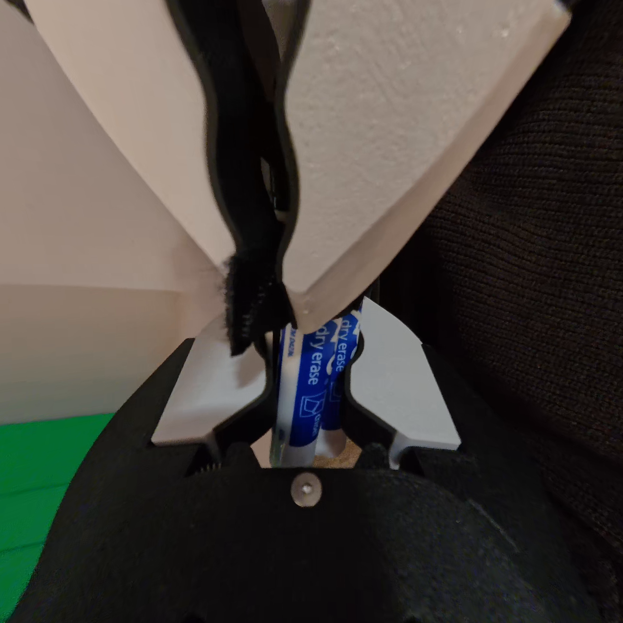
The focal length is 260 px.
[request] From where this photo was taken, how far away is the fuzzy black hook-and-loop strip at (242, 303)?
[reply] 48 mm.
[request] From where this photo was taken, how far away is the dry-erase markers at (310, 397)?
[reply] 82 mm.
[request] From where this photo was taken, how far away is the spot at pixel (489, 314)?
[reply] 184 mm.
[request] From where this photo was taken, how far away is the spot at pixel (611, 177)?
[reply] 142 mm.
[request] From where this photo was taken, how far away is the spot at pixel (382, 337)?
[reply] 95 mm.
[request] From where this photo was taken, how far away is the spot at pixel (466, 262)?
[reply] 184 mm.
